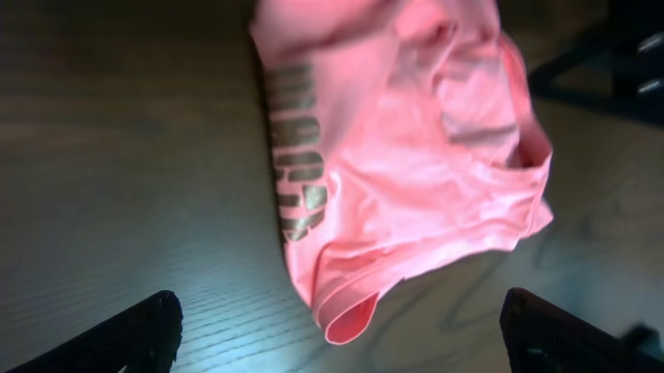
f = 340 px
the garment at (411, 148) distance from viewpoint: 9.9 inches
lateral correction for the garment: right
